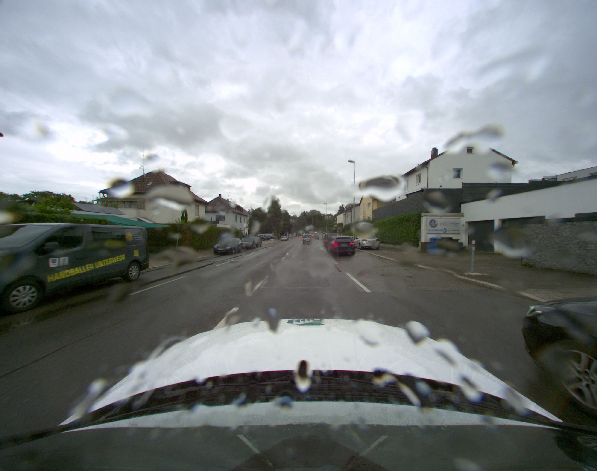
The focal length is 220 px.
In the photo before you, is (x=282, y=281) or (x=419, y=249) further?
(x=419, y=249)

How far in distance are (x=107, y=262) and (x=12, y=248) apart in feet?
7.11

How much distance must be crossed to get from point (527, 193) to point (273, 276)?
14179 millimetres

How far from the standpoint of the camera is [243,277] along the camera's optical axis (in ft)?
27.7

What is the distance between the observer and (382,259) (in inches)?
524

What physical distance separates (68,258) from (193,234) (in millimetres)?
14575

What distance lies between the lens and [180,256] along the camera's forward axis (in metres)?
17.3

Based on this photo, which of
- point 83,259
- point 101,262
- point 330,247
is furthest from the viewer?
point 330,247

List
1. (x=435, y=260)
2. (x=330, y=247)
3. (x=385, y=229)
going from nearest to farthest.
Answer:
1. (x=435, y=260)
2. (x=330, y=247)
3. (x=385, y=229)

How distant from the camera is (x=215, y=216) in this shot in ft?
161

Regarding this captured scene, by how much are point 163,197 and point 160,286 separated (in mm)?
24097

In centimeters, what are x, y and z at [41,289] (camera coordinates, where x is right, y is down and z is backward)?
(-593, 125, -508)

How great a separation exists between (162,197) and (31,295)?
25.3m

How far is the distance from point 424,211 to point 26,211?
22.0 meters

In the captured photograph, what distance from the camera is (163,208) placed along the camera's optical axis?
88.3ft

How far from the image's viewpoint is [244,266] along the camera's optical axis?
1179cm

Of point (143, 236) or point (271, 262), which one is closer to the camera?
point (143, 236)

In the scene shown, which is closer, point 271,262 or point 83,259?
point 83,259

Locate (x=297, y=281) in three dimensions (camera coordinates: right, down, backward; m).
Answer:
(-0.18, 1.56, -7.46)

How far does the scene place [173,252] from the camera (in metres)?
18.7

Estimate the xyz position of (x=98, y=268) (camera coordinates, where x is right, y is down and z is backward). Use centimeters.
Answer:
(-588, 99, -641)

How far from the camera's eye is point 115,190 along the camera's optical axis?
87.7ft

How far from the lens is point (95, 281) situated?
6.36 m
